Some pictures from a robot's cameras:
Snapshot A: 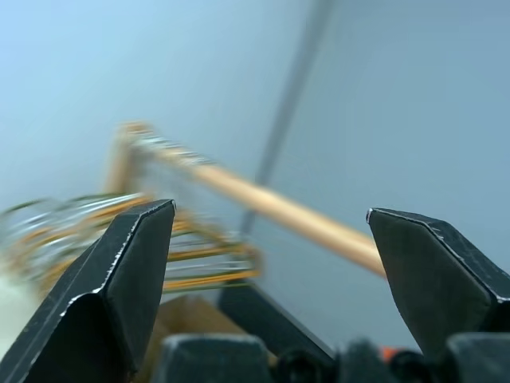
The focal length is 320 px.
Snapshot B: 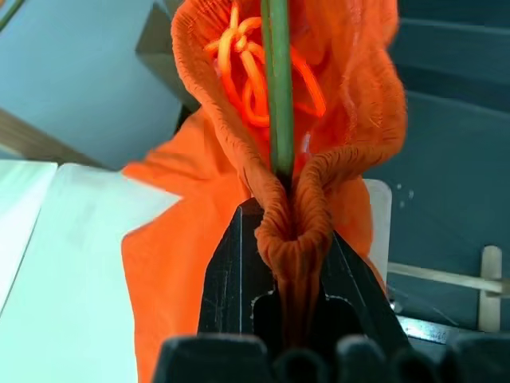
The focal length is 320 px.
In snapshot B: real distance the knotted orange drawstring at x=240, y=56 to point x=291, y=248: 3.4 inches.
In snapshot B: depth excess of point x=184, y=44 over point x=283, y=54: 1.9 inches.
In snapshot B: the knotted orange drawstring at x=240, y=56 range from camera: 4.8 inches.
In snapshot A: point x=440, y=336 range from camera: 2.8 inches.
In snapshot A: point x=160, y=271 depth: 3.3 inches.
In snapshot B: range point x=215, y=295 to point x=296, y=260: 0.7 inches.
